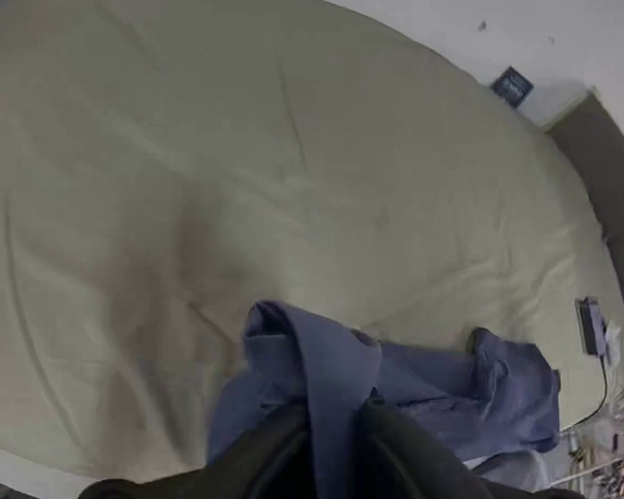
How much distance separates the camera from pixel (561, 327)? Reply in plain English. From where the picture was taken, pixel (561, 327) is about 19.3 inches away.
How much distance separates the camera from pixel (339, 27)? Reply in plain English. From where the picture was taken, pixel (339, 27) is about 26.2 inches away.
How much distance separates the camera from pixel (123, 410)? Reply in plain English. From where the picture was taken, pixel (123, 410) is about 8.4 inches away.
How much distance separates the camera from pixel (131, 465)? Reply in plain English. From where the picture was taken, pixel (131, 465) is about 7.6 inches away.
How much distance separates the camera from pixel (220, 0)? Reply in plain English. From where the picture was taken, pixel (220, 0) is about 21.2 inches away.
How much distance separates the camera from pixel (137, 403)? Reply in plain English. From where the picture was taken, pixel (137, 403) is about 8.7 inches away.
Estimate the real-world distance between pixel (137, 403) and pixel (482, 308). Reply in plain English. The distance separating pixel (137, 403) and pixel (482, 308) is roughly 18.1 inches.
